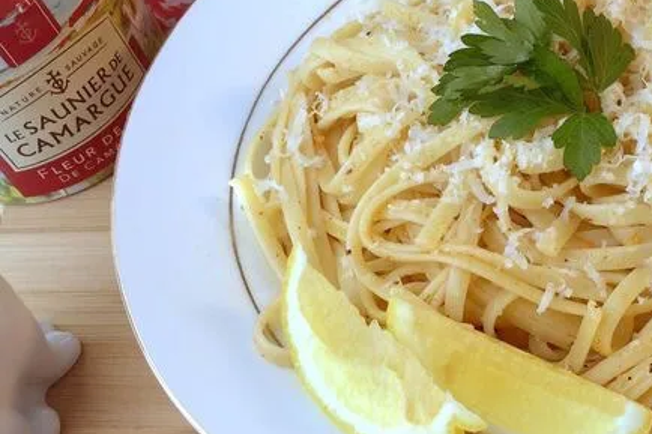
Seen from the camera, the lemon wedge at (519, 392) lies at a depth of 373 millimetres.
